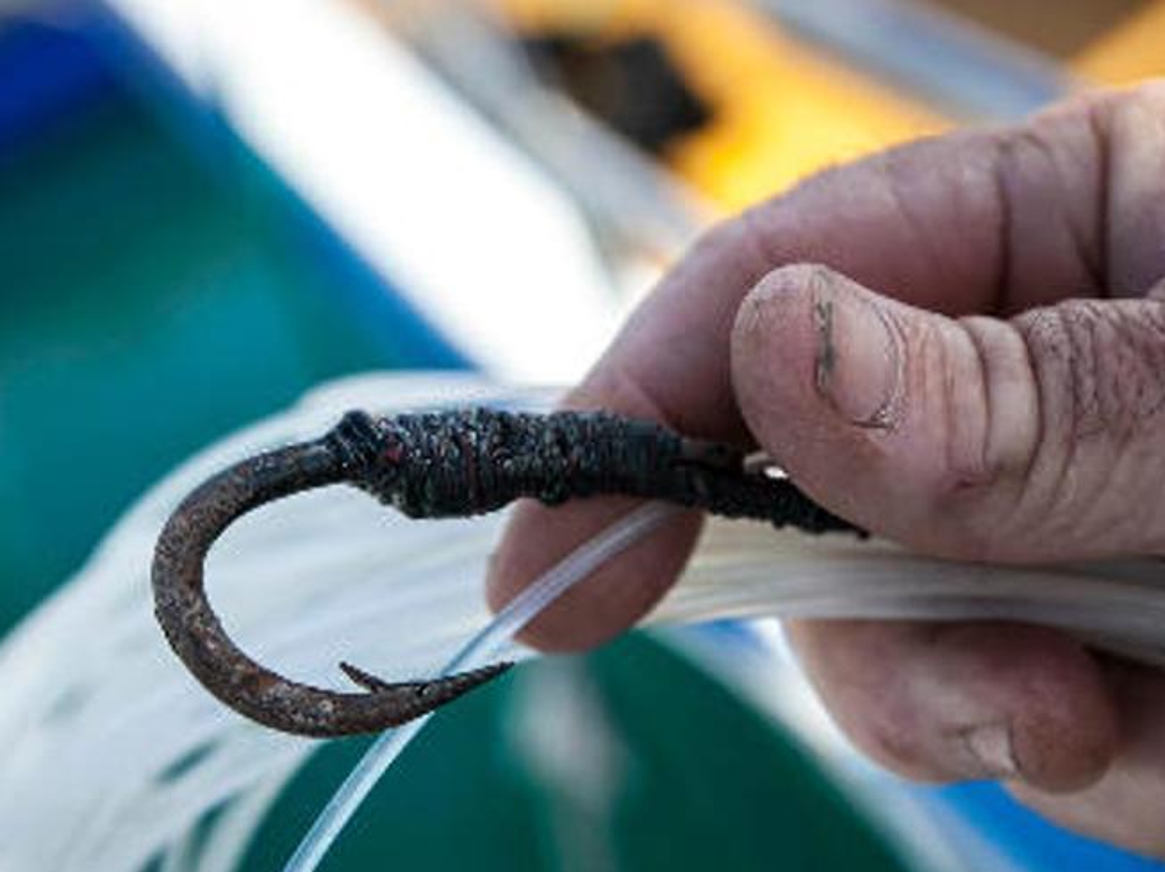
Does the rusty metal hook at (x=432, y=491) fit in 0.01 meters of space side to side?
No

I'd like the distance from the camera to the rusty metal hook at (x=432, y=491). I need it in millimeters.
290 millimeters

